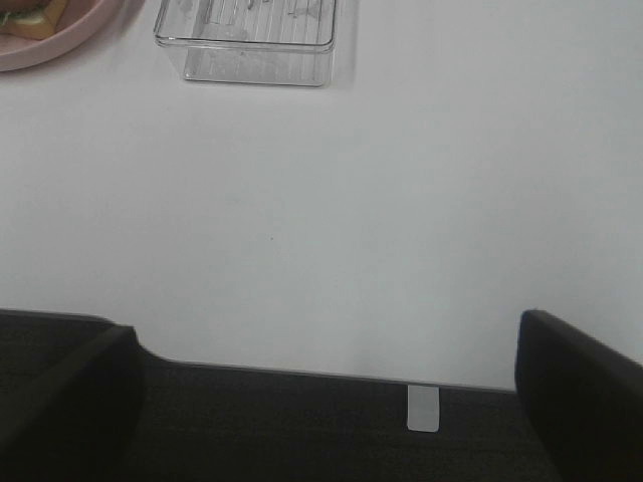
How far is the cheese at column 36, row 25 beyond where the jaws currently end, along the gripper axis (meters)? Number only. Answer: 0.348
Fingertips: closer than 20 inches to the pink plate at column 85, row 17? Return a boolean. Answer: true
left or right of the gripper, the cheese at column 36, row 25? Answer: left
